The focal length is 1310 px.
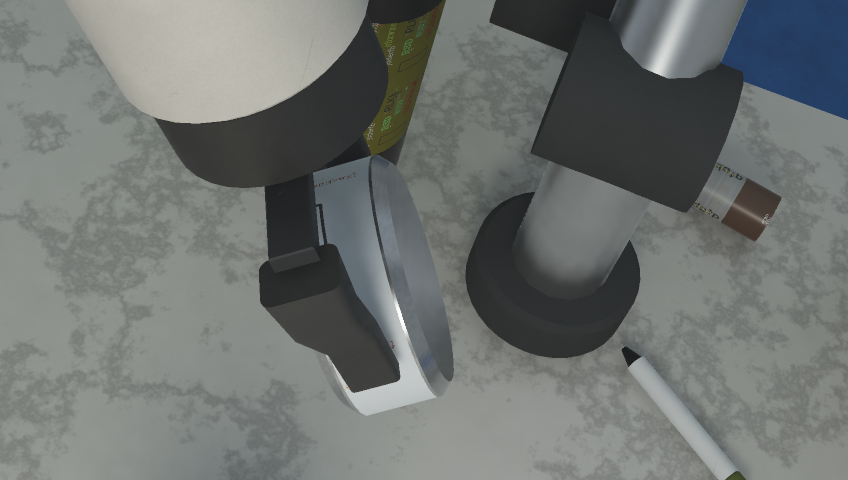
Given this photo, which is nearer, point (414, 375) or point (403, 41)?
point (414, 375)

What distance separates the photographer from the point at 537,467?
2.366 feet

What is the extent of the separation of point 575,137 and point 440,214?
19.2 cm

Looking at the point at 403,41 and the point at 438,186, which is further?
the point at 438,186

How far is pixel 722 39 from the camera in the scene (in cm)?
62.3

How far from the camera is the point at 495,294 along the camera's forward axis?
0.740 m

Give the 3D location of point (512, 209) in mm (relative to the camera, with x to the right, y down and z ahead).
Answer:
(52, -18, 772)

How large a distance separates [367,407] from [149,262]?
1.132ft

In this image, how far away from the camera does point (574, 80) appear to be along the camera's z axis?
0.615 metres

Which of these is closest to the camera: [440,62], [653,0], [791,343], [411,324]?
[411,324]

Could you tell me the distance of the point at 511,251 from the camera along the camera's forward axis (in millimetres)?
755

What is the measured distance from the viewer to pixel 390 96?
0.725 m

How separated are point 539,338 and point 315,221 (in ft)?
1.326

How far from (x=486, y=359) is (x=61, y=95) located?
0.995ft

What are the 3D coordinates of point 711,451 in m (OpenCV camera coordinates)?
(0.161, 0.118, 0.735)

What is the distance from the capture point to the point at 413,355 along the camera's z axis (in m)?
0.413

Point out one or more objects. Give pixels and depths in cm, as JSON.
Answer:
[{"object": "can", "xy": [386, 279], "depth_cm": 40.5}]

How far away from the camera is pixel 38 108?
2.589ft
